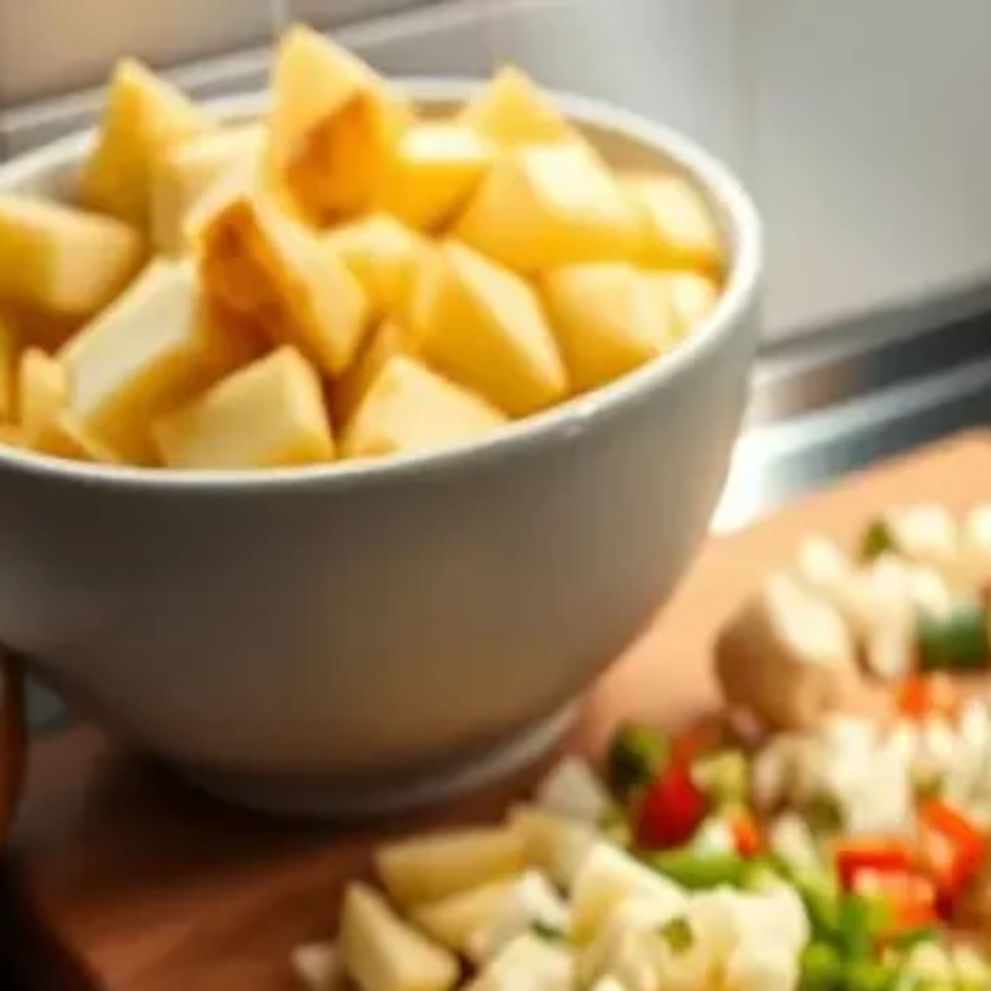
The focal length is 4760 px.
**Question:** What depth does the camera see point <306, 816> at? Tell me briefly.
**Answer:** I'd say 48.0 inches.

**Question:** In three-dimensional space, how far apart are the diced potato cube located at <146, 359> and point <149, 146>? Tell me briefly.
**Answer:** Looks like 2.8 inches.

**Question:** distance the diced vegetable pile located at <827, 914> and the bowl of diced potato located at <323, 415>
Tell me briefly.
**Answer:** They're about 6.6 inches apart.

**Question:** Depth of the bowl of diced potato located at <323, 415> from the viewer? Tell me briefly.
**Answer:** 44.5 inches, roughly.

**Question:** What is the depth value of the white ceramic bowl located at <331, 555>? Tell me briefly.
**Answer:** Around 44.2 inches.

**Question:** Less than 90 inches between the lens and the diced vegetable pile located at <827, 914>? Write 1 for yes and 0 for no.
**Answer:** 1

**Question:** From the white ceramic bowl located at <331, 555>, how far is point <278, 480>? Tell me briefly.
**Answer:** Just about 1.0 inches.

